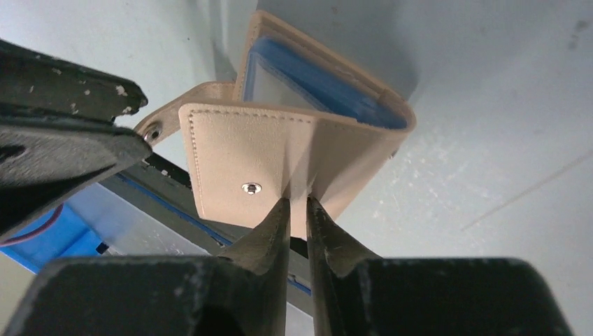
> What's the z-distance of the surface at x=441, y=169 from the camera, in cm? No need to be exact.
13 centimeters.
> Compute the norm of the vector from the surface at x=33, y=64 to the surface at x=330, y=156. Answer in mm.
111 millimeters.
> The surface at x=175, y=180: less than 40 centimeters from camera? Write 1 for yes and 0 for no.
1
